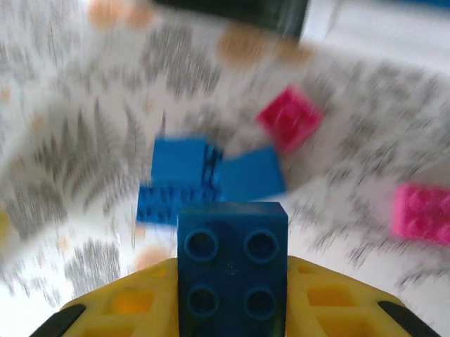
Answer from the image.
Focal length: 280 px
To start with the rightmost of the two items in the image, which should the arm pick up, the pink brick @ (420, 217) or the blue brick @ (233, 242)? the pink brick
With only the camera's flash as light, would the pink brick @ (420, 217) receive less flash light than the blue brick @ (233, 242)? yes
If the arm swaps the places of the pink brick @ (420, 217) and the blue brick @ (233, 242), which way does the blue brick @ (233, 242) travel in the image, right or left? right
